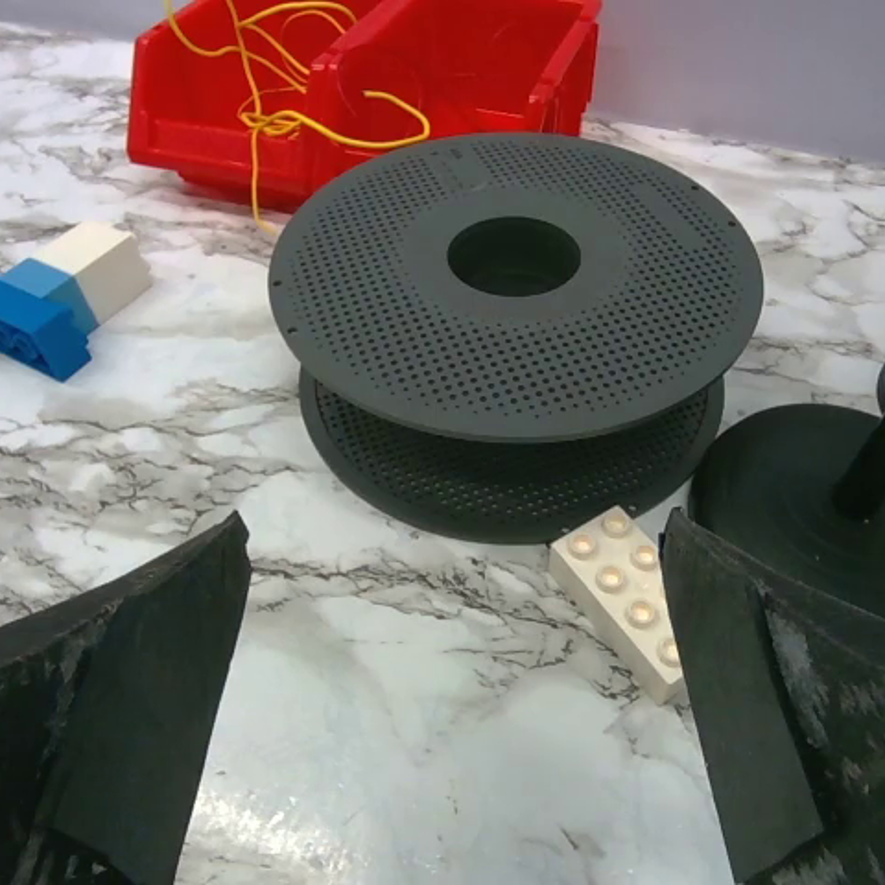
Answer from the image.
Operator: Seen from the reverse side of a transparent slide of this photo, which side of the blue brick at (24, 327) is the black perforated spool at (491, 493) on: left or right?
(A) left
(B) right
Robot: (A) left
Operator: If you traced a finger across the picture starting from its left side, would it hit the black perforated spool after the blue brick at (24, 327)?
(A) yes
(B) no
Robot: (A) yes
